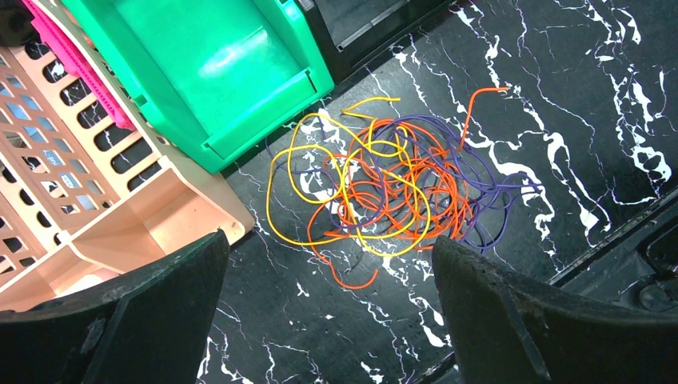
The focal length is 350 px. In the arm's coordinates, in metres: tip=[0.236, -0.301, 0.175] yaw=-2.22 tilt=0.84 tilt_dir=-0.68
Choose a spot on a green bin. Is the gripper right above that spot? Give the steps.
Green bin: pixel (217, 64)
Where the gripper would land: (323, 208)
Offset right in the picture ≈ -0.091 m
Offset up in the picture ≈ 0.123 m
Picture right, in the arm's axes = (cos(yaw), sin(yaw)) = (cos(-2.22), sin(-2.22)) = (-0.605, -0.797)
Picture up, in the arm's axes = (-sin(yaw), cos(yaw)) = (0.797, -0.605)
Move = offset right * picture right + offset up * picture up = -0.091 * (-0.605, -0.797) + 0.123 * (0.797, -0.605) = (0.153, -0.002) m
Goal = tip + move = (0.236, -0.301) + (0.153, -0.002) = (0.389, -0.303) m
Distance to move = sqrt(0.153^2 + (-0.002)^2) = 0.153 m
Lined up (within 0.02 m)? 0.153 >= 0.02, so no
